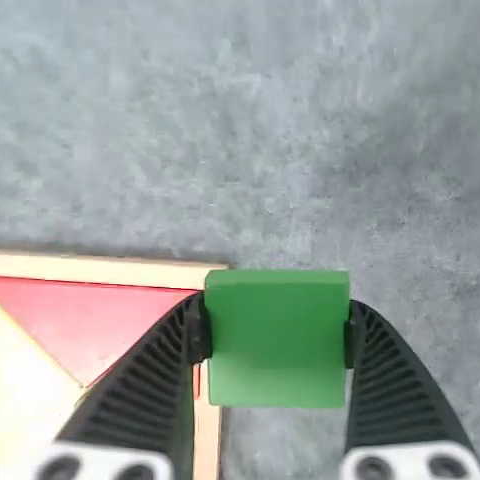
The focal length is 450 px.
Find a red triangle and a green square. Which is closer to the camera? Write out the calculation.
Red triangle: at (86, 324), depth ≈ 19.7 cm
Green square: at (277, 319), depth ≈ 12.5 cm
Comparison: 12.5 < 19.7
Closer: green square
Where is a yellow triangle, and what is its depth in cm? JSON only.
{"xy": [23, 395], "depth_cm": 20.2}
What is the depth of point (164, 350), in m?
0.106
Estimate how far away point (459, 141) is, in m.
0.193
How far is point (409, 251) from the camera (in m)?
0.202
